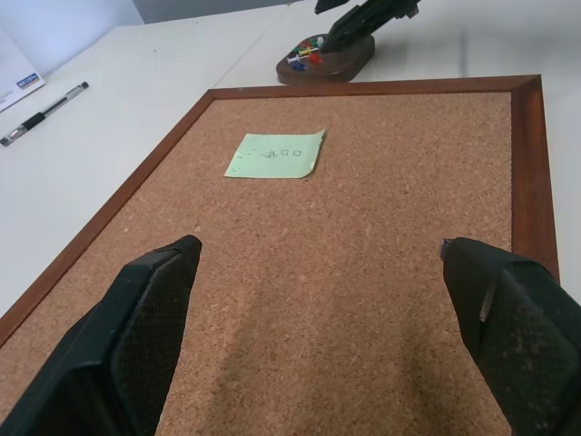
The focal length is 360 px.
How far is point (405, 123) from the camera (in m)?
0.26
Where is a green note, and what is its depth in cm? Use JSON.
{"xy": [265, 156], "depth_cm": 27.1}
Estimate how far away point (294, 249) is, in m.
0.20
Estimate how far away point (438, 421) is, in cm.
13.1
